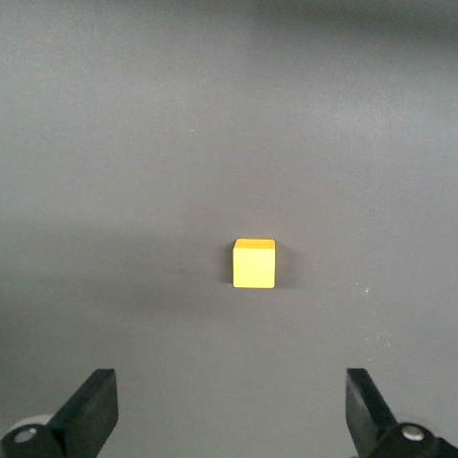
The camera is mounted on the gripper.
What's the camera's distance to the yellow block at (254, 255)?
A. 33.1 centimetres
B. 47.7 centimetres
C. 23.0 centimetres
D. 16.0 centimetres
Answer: B.
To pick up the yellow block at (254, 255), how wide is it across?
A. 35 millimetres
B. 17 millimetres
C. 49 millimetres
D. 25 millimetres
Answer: C.
